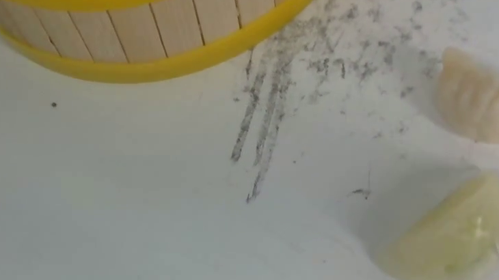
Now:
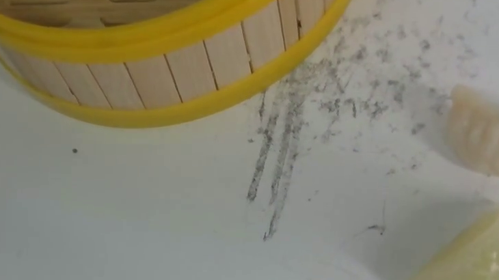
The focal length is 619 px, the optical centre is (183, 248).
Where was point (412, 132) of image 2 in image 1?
[401, 95]
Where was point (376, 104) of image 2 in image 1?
[366, 65]
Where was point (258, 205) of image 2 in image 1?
[242, 165]
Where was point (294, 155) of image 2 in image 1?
[281, 115]
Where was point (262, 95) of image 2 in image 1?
[249, 52]
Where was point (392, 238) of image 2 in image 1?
[377, 202]
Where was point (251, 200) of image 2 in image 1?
[235, 160]
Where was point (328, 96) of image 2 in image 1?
[317, 55]
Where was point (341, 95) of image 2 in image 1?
[330, 54]
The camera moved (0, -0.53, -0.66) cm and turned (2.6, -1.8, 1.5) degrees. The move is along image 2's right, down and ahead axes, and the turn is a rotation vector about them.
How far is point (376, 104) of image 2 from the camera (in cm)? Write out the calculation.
Same point in image 1: (366, 65)
Lens distortion: small
Without the rotation = (366, 65) rotated by (-2.6, 1.8, -1.5) degrees = (380, 89)
Disparity in y = 89 - 104 = -15 px
Pixels from centre = 89 - 248 = -159 px
Depth = (focal length * move down - pixels from centre * move ahead) / disparity = (619 * (-0.53) - (-159) * (-0.66)) / (-15) = (-328.07 - 104.94) / (-15) = -433.01 / (-15) = 28.9 cm
